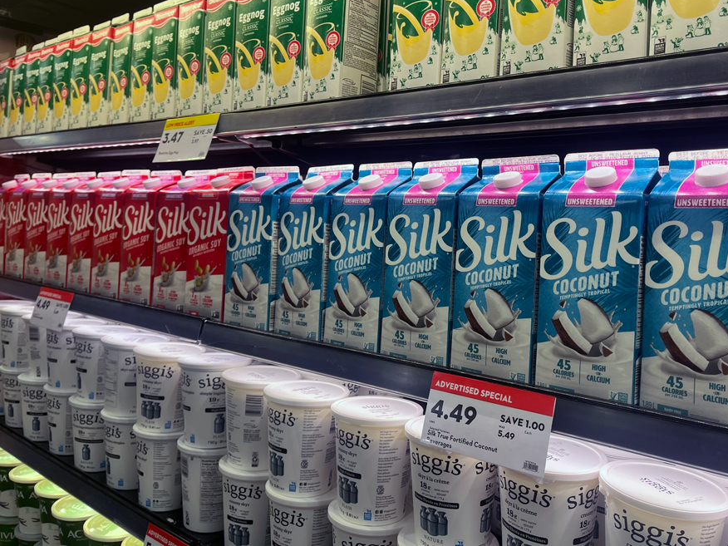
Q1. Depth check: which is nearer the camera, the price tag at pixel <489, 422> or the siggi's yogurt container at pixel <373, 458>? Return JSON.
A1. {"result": "price tag"}

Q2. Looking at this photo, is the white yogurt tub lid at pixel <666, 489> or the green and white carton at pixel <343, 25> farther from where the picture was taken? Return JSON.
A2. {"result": "green and white carton"}

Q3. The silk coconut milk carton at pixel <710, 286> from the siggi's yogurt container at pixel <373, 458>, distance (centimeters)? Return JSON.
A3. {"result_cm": 39.1}

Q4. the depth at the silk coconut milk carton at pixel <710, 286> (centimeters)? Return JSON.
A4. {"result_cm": 61.1}

